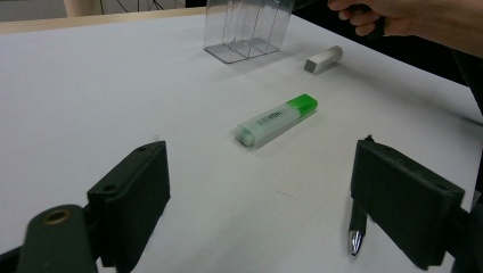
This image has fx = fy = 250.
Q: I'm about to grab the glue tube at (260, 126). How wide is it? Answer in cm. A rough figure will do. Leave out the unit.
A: 2
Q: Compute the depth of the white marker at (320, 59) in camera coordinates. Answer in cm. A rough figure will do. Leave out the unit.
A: 37
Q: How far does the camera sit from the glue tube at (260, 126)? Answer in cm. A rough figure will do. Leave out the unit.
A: 24
